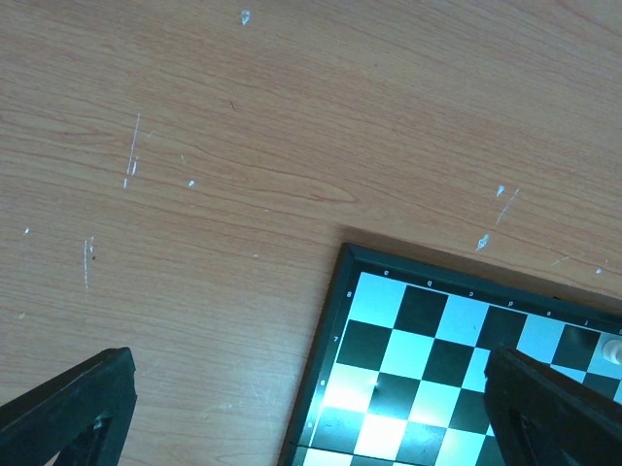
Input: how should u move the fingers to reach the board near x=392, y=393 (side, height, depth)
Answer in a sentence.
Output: The displacement from the fingertips to the board in the end-effector frame is 57 millimeters to the right, 138 millimeters down and 120 millimeters forward.
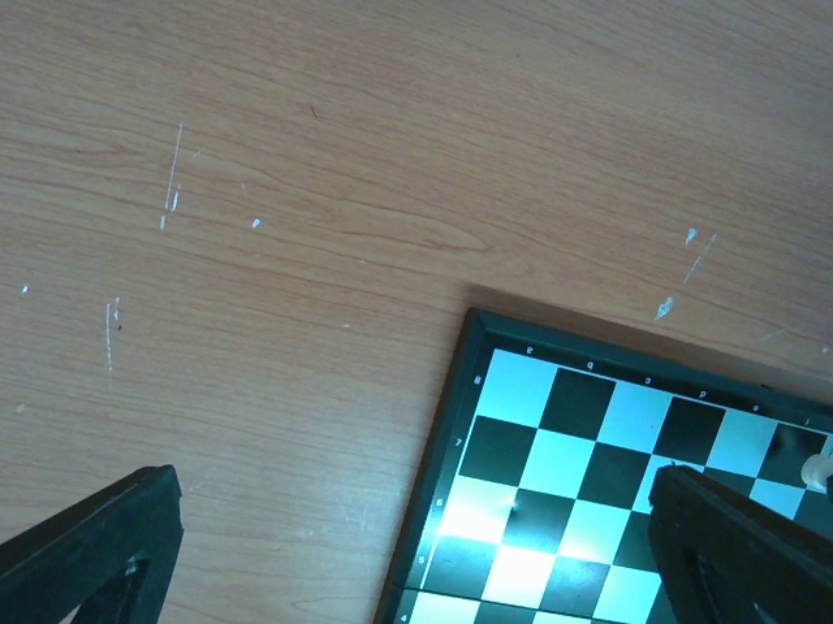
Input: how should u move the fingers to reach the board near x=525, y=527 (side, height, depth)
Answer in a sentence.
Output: The displacement from the fingertips to the board in the end-effector frame is 55 millimeters to the right, 131 millimeters down and 113 millimeters forward.
